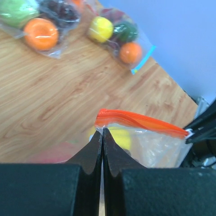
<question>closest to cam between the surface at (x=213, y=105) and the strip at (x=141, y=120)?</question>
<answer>The strip at (x=141, y=120)</answer>
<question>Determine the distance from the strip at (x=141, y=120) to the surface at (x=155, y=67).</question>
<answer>24.4 inches</answer>
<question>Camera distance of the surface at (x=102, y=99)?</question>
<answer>20.2 inches</answer>
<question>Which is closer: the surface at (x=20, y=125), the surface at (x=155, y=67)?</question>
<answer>The surface at (x=20, y=125)</answer>
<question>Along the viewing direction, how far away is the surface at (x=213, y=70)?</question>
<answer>28.5 inches</answer>
